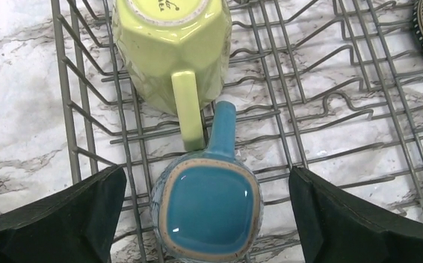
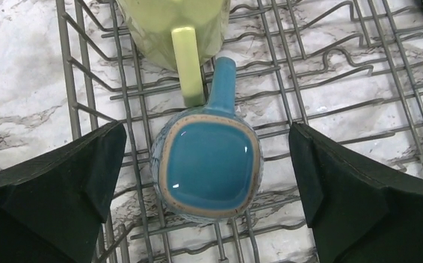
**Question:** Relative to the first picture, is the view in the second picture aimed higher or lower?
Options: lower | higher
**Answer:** lower

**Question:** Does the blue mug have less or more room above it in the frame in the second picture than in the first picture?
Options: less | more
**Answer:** less

